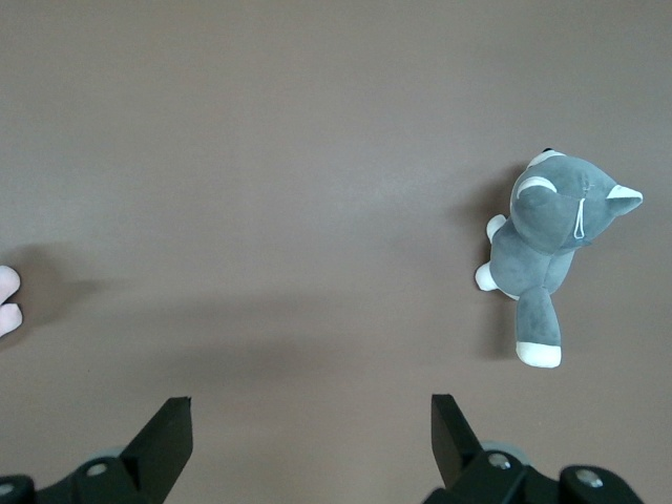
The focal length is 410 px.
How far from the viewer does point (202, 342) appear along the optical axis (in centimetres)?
60.3

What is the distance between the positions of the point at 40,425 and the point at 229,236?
15.91 inches

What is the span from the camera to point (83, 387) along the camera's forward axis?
0.603 meters

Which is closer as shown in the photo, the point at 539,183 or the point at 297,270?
the point at 539,183

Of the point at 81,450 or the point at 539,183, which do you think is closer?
the point at 539,183

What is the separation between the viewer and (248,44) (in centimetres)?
58.1

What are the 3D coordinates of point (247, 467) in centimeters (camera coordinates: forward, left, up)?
(61.4, 13.9, -32.6)

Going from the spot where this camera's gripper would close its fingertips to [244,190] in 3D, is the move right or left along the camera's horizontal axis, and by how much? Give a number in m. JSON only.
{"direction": "left", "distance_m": 0.127}

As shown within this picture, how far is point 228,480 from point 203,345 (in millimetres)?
212

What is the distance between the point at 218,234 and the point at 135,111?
0.699 ft

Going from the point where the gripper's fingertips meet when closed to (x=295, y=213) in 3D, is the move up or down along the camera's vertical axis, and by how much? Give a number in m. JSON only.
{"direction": "up", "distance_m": 0.118}

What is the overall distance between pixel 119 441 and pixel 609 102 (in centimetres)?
89.2

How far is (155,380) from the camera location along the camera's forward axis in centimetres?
60.4

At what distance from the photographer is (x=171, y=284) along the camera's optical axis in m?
0.597

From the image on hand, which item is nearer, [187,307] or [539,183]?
[539,183]

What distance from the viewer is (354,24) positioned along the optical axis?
22.95 inches

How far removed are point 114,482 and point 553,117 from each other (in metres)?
0.673

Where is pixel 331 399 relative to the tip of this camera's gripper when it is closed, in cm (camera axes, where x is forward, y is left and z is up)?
(44.8, 0.0, -16.0)

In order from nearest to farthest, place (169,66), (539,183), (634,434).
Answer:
(539,183) < (169,66) < (634,434)

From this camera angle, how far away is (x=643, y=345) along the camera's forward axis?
0.615 meters

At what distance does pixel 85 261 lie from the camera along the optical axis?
592mm

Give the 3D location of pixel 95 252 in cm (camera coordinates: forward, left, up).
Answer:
(59.2, 35.7, 0.2)

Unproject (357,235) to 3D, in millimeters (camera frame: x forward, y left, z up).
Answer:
(599, -28, 26)

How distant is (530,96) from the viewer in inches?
23.37

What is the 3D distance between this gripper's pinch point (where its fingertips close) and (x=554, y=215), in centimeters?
40.4

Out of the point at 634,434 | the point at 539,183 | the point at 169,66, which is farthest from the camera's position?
the point at 634,434

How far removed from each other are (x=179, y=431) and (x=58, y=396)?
60.9 cm
